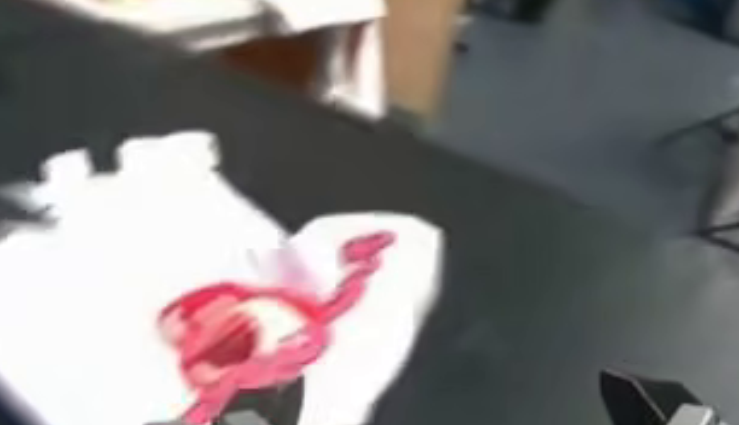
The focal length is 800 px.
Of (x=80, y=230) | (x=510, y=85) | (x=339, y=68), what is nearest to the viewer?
(x=80, y=230)

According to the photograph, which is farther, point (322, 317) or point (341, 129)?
point (341, 129)

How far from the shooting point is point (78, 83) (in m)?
0.784

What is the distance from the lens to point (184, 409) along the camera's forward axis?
0.379 metres

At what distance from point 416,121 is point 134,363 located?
247.5 centimetres

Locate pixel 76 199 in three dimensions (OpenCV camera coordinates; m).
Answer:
(-0.195, -0.009, 0.542)

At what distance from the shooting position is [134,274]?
474 mm

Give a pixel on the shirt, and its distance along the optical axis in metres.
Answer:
[160,315], 0.440 metres

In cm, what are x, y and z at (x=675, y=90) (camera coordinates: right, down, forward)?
(183.1, -73.0, 464.1)

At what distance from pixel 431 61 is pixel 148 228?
2291 millimetres

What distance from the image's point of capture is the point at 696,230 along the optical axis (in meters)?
2.814

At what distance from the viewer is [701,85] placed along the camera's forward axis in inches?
191.60

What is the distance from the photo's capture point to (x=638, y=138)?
3709 mm

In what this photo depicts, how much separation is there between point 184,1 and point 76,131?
472mm

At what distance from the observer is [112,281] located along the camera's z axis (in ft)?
1.527

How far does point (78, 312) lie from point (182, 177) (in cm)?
17.7

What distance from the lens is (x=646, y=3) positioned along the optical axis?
651.2 cm

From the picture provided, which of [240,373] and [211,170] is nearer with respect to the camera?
[240,373]
